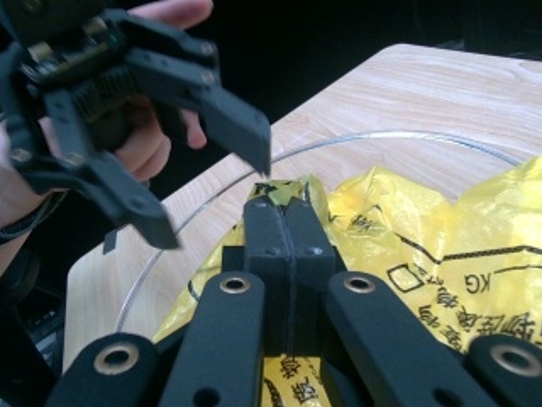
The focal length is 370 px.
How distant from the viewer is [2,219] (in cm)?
27.3

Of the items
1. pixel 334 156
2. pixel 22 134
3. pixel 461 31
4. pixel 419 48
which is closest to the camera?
pixel 22 134

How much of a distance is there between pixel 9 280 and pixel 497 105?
539 mm

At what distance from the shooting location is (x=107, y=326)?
396 millimetres

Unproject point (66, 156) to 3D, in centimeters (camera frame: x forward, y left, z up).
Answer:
(13.8, 8.0, 1.8)

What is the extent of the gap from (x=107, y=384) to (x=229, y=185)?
17.61 inches

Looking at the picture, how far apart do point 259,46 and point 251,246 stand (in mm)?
1045

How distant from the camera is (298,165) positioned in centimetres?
45.9

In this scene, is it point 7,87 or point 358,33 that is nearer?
point 7,87

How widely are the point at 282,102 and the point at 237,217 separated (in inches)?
30.47

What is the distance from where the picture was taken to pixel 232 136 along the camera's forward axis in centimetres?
15.8

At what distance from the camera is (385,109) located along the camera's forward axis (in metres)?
0.464

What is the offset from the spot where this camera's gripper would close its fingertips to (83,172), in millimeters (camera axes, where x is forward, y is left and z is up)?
(24, 73, 21)

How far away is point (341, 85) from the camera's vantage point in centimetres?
55.5

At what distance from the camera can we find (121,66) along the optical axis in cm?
17.5

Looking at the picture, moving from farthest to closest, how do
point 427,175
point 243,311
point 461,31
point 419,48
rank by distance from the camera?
point 461,31, point 419,48, point 427,175, point 243,311

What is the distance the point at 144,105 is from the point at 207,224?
0.257 meters

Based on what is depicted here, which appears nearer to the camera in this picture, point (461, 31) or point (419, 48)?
point (419, 48)

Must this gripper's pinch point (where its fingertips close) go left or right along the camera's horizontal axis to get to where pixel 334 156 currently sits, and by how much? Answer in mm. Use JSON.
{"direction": "right", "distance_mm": 73}

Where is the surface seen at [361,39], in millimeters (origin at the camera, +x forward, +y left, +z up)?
(1177, -283, 515)

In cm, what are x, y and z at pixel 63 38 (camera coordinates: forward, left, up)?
(16.4, 9.7, 7.7)

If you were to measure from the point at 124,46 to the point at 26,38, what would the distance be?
4.5 cm

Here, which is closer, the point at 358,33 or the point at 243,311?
the point at 243,311

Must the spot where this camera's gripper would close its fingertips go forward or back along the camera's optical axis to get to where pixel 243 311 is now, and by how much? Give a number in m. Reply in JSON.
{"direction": "back", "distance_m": 0.049}

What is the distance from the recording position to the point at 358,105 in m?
0.497

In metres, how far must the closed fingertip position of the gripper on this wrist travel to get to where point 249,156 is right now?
0.053

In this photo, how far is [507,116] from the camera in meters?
0.368
